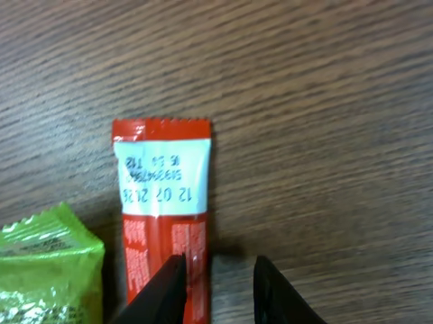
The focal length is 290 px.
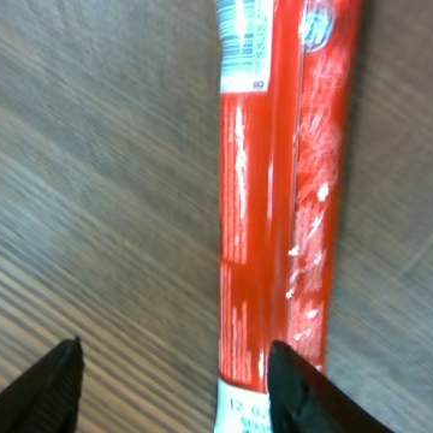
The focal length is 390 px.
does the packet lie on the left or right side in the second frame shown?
right
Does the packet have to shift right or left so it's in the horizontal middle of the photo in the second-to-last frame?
right
